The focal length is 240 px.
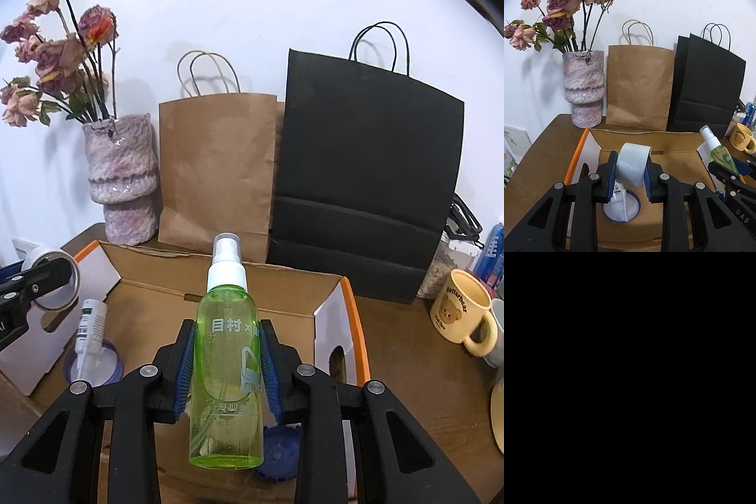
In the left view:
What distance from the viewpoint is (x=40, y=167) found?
18.53 inches

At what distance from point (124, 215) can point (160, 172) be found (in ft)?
0.325

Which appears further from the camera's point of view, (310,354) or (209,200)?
(209,200)

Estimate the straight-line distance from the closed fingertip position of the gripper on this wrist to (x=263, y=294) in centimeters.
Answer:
15.6

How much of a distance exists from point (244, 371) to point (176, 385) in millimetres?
30

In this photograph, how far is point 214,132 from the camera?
1.049ft

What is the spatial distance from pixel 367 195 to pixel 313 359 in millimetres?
207

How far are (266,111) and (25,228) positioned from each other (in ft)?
3.209

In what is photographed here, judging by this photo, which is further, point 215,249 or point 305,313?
point 305,313

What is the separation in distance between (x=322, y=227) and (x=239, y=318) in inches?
9.15

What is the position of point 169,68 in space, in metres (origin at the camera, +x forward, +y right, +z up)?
(0.318, -0.138, 0.335)

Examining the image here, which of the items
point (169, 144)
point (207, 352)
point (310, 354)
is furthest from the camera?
point (169, 144)

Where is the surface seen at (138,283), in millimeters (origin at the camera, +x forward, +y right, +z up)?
(308, -158, -45)

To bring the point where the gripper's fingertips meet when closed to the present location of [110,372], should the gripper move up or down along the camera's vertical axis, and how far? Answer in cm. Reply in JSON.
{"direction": "down", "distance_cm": 7.4}

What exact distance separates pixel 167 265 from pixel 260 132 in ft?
0.730

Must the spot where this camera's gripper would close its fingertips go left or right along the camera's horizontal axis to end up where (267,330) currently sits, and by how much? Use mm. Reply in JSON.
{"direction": "right", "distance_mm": 20}

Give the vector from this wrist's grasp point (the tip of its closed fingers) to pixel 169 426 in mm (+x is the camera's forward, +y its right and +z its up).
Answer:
(29, -54, -108)

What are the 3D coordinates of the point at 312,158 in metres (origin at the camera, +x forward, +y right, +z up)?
(0.269, 0.075, 0.114)

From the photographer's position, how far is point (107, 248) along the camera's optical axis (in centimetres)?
28.4

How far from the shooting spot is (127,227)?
0.381m

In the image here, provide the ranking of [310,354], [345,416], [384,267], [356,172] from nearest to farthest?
[345,416], [310,354], [356,172], [384,267]

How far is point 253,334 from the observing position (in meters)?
0.103

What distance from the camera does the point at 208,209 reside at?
1.209 ft

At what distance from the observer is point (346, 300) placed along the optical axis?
22.4cm

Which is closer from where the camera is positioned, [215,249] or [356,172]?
[215,249]

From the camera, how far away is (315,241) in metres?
0.316

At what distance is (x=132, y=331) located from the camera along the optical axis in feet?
0.793
